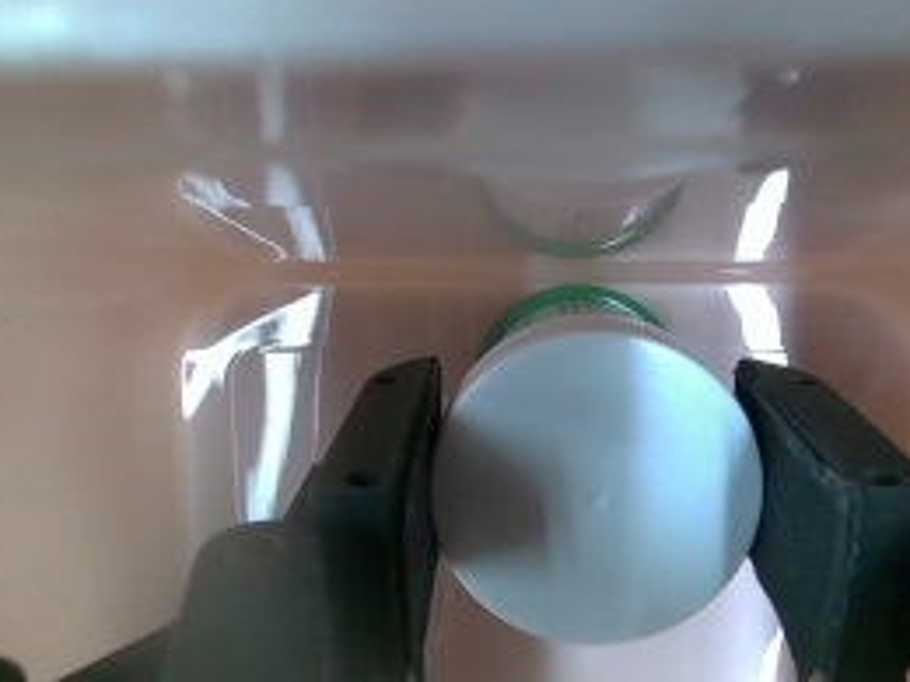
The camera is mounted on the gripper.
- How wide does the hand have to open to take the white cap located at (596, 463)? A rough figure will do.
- About 4cm, judging by the image.
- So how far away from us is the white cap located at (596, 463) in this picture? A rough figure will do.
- 8cm from the camera.
